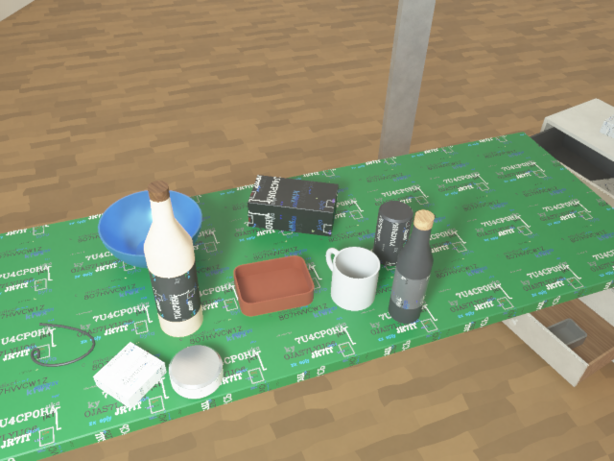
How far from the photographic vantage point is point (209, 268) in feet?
3.740

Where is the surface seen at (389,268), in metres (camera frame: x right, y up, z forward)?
(0.166, -0.076, 1.155)

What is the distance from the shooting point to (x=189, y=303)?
97.1 cm

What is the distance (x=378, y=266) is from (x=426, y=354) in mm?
1200

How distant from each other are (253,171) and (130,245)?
1.812m

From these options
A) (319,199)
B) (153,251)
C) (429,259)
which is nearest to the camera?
(153,251)

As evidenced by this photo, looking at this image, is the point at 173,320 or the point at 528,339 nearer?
the point at 173,320

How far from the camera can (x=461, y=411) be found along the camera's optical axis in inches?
77.25

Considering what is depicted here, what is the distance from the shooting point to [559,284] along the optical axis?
113.5cm

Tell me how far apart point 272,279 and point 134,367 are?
310 millimetres

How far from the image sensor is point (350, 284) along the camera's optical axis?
102.6 cm

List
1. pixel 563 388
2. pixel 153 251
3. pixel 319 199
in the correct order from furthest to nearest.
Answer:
pixel 563 388
pixel 319 199
pixel 153 251

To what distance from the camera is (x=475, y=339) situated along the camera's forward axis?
7.192ft

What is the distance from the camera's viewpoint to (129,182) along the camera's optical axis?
112.13 inches

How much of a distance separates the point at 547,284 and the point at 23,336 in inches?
38.40

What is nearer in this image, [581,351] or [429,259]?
[429,259]

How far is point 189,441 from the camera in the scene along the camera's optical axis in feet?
6.080

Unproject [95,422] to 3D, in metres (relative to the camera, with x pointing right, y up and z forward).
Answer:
(-0.325, -0.294, 0.889)

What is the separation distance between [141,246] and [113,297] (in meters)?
0.136

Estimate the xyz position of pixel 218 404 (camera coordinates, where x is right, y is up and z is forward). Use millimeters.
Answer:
(-145, -284, 944)

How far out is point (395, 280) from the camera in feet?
3.301

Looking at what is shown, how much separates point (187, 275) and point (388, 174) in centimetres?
63.7

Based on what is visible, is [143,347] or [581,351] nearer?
[143,347]
